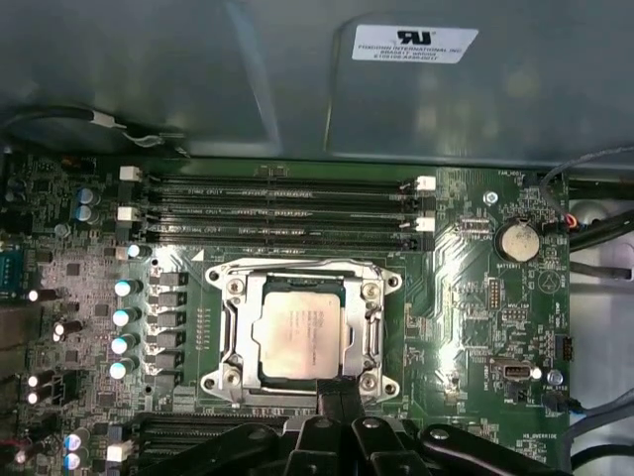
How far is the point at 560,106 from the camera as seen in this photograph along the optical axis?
139 millimetres

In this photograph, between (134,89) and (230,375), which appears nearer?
(134,89)

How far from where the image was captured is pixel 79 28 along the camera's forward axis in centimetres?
10.2

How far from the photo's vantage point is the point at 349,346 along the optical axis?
7.81 inches

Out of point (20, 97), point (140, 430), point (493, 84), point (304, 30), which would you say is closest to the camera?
point (304, 30)

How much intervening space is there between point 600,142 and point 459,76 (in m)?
0.10

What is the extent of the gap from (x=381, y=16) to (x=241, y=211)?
133 mm

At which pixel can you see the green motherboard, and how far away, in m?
[475, 297], 0.208 m

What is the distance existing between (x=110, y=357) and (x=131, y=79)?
0.14m

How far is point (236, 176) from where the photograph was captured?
209mm

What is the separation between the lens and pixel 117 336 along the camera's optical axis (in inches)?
7.99

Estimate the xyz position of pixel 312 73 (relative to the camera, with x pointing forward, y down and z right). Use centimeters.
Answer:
(12.1, -5.2, -0.1)

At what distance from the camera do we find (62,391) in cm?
19.4

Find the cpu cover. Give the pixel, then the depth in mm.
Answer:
[372,333], 200 mm

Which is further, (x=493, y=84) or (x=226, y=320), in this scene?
(x=226, y=320)

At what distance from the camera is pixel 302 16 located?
3.64 inches

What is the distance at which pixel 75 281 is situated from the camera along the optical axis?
0.20 m

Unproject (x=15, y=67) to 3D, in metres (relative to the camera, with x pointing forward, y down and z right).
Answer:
(0.125, -0.056, -0.096)

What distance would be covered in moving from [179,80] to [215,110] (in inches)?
0.98
